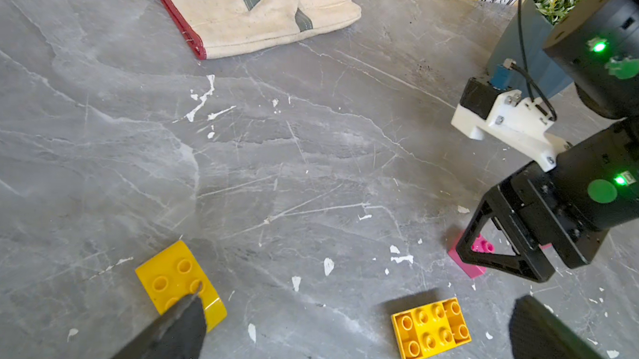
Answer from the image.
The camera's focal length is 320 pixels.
Depth estimate for the yellow brick at pixel (172,277), please. Answer in cm. Answer in JSON.
Answer: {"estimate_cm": 21.2}
The yellow brick at pixel (172,277) is on the left or the right of the end effector? Answer in JSON.
Answer: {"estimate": "left"}
